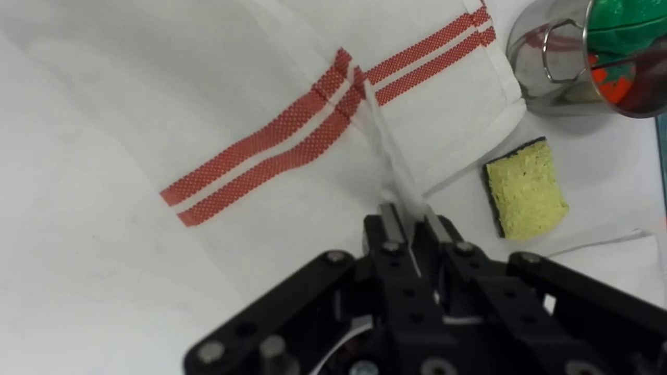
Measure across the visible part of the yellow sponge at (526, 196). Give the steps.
Actual size: about 6.9 cm
Opposite edges: (512, 150), (538, 235)
Size in pixels = sqrt((538 - 512)^2 + (235 - 150)^2) = 89 px
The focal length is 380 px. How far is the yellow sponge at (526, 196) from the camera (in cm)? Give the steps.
Distance = focal length * actual size / size in pixels = 380 * 6.9 / 89 = 29.5 cm
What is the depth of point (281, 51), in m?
0.23
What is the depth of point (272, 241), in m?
0.26
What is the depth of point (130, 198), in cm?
23.1
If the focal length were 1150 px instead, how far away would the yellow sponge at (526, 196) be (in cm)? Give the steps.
Distance = focal length * actual size / size in pixels = 1150 * 6.9 / 89 = 89.2 cm
